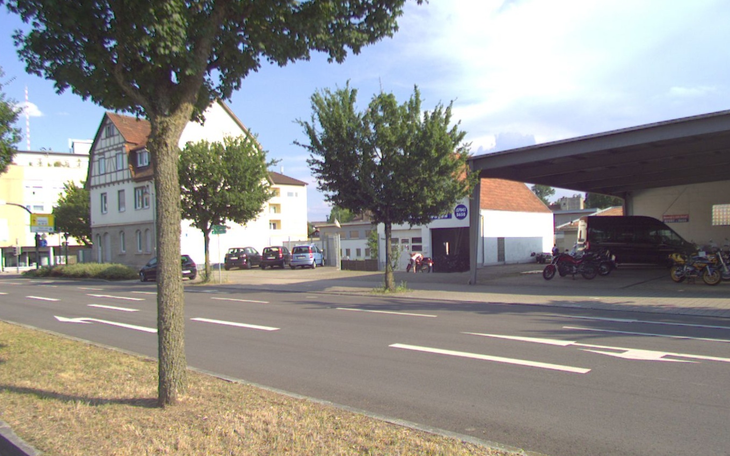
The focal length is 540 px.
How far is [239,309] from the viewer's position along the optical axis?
14.9 meters

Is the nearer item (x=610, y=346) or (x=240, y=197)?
(x=610, y=346)

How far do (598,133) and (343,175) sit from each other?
8758 millimetres

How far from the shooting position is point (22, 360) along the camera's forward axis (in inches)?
272

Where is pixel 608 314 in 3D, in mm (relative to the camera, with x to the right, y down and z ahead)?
(5544, 1909, 12061)

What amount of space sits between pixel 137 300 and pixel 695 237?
104 feet

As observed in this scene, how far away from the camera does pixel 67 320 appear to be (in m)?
12.6

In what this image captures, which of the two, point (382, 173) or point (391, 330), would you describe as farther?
point (382, 173)

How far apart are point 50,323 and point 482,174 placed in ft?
50.9

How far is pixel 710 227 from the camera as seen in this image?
32.3 m

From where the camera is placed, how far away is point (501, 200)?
3582cm

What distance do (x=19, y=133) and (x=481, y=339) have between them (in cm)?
1162

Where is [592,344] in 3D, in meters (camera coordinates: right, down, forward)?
(3.58, 1.78, 8.34)

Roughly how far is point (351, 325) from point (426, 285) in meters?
11.4

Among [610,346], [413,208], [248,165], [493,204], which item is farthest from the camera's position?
[493,204]

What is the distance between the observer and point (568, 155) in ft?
60.0

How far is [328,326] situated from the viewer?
1075 centimetres

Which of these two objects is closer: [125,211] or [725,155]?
[725,155]

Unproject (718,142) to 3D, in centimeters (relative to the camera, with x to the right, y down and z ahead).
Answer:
(1243, -290, 1883)

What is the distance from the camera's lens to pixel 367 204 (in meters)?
19.2

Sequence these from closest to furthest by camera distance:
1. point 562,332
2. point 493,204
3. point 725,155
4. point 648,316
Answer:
point 562,332 < point 648,316 < point 725,155 < point 493,204

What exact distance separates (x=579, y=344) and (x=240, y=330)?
6.33 metres

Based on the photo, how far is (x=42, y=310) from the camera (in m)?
15.6
